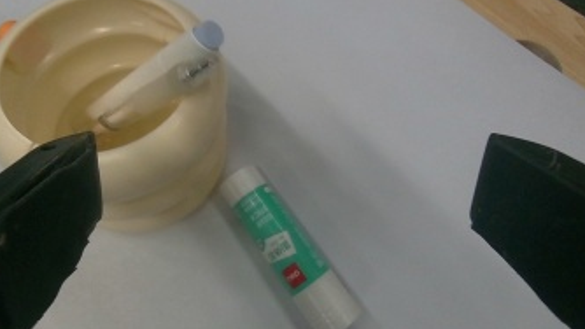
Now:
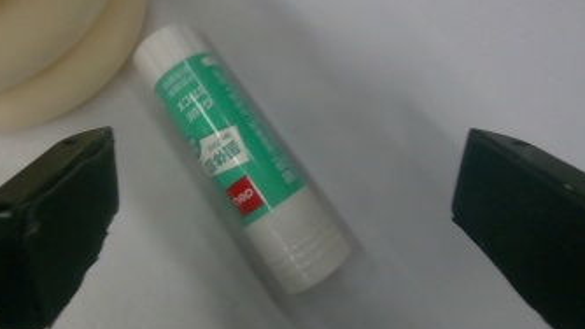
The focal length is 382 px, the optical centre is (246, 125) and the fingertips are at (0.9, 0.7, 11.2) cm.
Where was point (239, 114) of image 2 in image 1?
[288, 223]
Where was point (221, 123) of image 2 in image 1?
[277, 229]
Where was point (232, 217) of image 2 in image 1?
[284, 290]
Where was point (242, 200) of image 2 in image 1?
[293, 277]
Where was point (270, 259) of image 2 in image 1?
[309, 317]
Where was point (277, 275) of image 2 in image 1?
[315, 328]
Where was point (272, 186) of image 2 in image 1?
[311, 269]
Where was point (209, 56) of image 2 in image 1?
[268, 186]
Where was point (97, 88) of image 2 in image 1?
[198, 207]
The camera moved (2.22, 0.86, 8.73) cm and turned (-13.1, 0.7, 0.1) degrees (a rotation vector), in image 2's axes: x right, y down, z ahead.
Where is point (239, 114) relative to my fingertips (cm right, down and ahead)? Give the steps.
Match in image 1: (288, 223)
Lens distortion: small
Without the rotation = (288, 223) rotated by (13.1, -0.7, -0.1) degrees = (282, 133)
Shift in x = 282 - 239 = 43 px
Pixels from centre = 282 - 246 = 36 px
Depth = (focal length * move right - pixels from centre * move ahead) / shift = (382 * 2.22 - 36 * 8.73) / 43 = (848.04 - 314.28) / 43 = 533.76 / 43 = 12.4 cm
Right of the camera = (x - centre x) * depth / focal length = (239 - 246) * 12.4 / 382 = -0.2 cm
Down from the camera = (y - centre y) * depth / focal length = (114 - 125) * 12.4 / 382 = -0.4 cm
Offset = (right, down, depth) - fingertips = (-0.2, -0.4, 12.4) - (0.9, 0.7, 11.2) = (-1.1, -1.1, 1.2) cm
Is that point where the fingertips would close? maybe
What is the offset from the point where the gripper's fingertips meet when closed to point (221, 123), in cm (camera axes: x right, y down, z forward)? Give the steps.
Match in image 1: (277, 229)
Lens distortion: small
Without the rotation = (277, 229) rotated by (13.1, -0.7, -0.1) degrees = (271, 139)
Shift in x = 271 - 221 = 50 px
Pixels from centre = 271 - 246 = 25 px
Depth = (focal length * move right - pixels from centre * move ahead) / shift = (382 * 2.22 - 25 * 8.73) / 50 = (848.04 - 218.25) / 50 = 629.79 / 50 = 12.6 cm
Right of the camera = (x - centre x) * depth / focal length = (221 - 246) * 12.6 / 382 = -0.8 cm
Down from the camera = (y - centre y) * depth / focal length = (123 - 125) * 12.6 / 382 = -0.1 cm
Offset = (right, down, depth) - fingertips = (-0.8, -0.1, 12.6) - (0.9, 0.7, 11.2) = (-1.7, -0.8, 1.4) cm
Is that point where the fingertips would close? no
